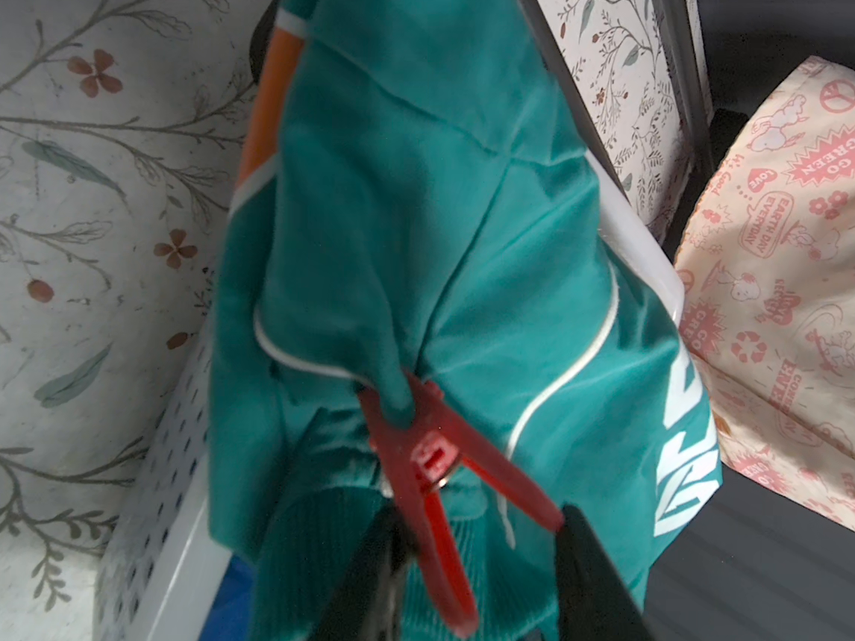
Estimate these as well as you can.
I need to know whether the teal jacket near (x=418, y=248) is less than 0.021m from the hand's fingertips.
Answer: No
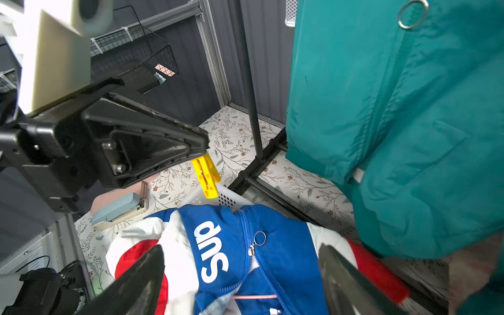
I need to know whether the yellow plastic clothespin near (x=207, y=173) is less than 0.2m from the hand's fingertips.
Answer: Yes
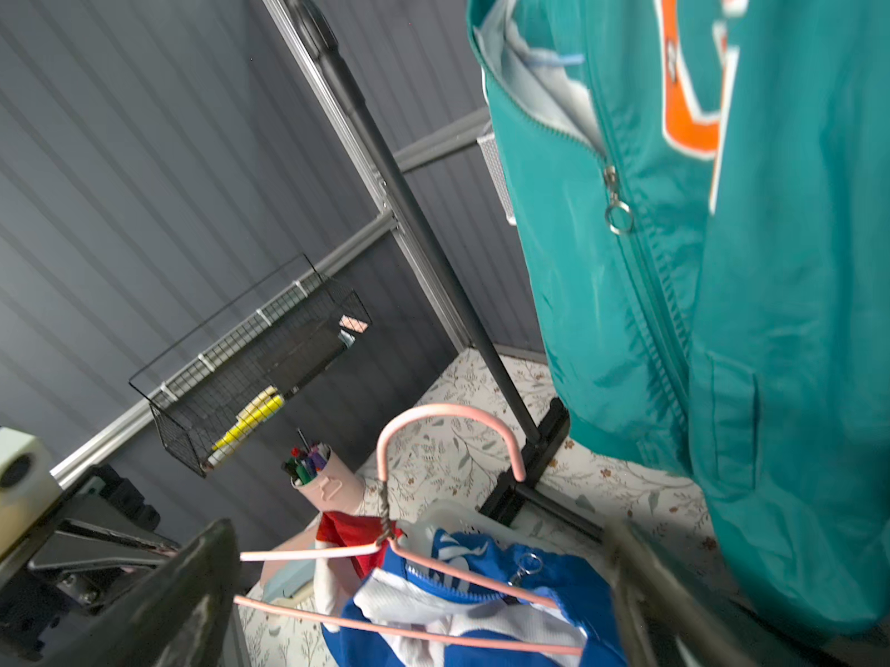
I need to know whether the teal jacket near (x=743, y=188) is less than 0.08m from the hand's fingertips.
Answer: No
